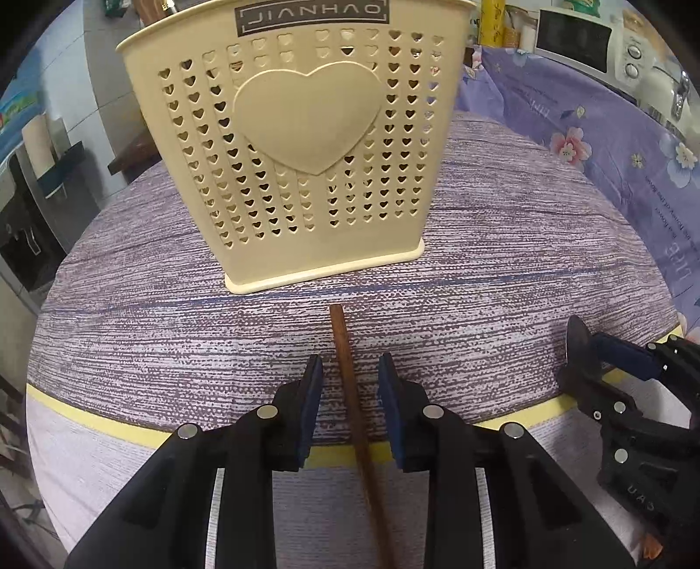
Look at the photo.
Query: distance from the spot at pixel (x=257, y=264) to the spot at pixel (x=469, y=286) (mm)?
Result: 129 millimeters
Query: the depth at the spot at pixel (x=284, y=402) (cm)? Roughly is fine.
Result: 8 centimeters
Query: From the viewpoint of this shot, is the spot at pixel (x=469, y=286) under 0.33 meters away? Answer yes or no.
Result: Yes
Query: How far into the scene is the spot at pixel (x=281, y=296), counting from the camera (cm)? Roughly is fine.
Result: 16 centimeters
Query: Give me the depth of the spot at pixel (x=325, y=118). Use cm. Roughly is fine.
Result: 9 centimeters
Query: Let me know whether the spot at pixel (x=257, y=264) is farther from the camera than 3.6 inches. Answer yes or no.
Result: Yes
